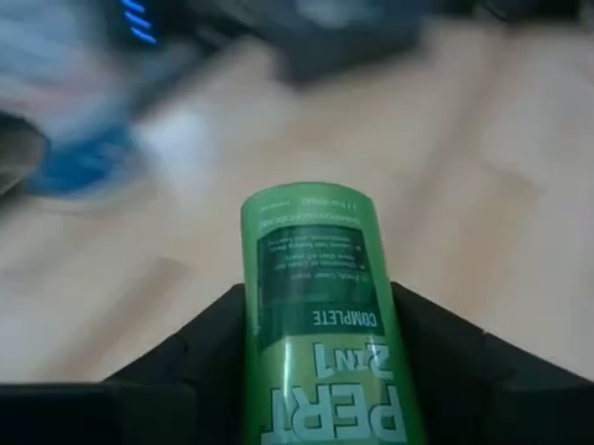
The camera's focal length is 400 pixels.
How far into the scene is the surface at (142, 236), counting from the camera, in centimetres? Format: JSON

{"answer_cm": 29.8}

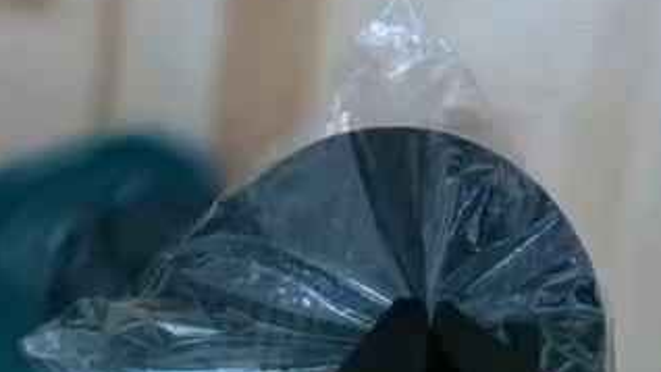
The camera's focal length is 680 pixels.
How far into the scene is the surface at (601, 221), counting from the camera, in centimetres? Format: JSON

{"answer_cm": 28.8}

